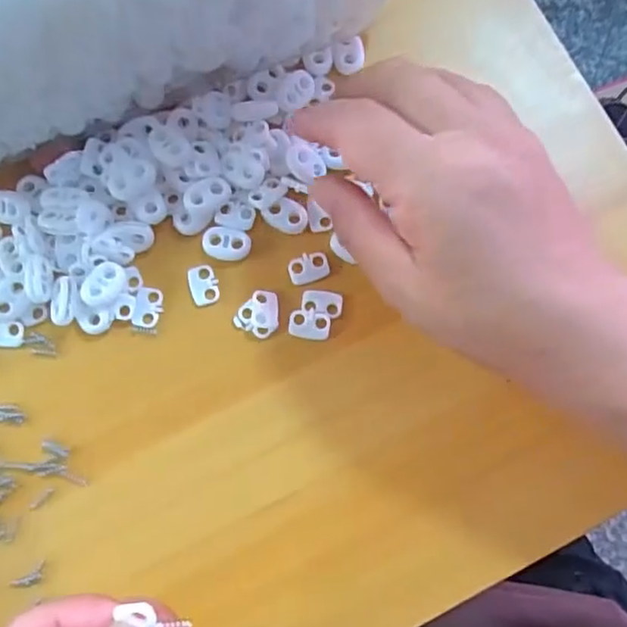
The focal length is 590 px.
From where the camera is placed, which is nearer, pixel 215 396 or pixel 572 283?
pixel 572 283

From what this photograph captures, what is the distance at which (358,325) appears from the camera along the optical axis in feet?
0.882

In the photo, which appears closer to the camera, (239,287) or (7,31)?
(7,31)

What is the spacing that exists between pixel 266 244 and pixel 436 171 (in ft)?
0.365

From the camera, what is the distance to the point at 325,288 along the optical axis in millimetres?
273

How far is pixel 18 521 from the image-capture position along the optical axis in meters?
0.253

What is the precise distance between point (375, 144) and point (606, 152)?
0.157 metres

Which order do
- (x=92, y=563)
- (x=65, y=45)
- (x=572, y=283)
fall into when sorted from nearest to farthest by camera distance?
(x=572, y=283), (x=65, y=45), (x=92, y=563)

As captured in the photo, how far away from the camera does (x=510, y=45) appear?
11.69 inches

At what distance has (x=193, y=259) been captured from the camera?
274 millimetres

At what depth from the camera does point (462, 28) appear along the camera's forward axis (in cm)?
30.1

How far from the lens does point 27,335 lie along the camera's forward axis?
266 mm

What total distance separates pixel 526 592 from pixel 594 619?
3.3cm

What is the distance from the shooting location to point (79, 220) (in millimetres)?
260

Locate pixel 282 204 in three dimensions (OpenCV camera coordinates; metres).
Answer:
(-0.015, -0.051, 0.274)

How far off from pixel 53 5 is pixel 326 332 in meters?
0.160

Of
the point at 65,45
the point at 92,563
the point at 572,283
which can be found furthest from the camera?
the point at 92,563

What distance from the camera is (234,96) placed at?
285 millimetres

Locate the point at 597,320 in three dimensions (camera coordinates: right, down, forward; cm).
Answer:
(9.0, 0.2, 18.7)

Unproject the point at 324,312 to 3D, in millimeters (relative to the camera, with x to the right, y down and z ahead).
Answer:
(5, -1, 269)

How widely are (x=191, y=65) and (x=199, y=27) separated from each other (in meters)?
0.022

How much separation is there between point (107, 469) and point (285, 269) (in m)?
0.117
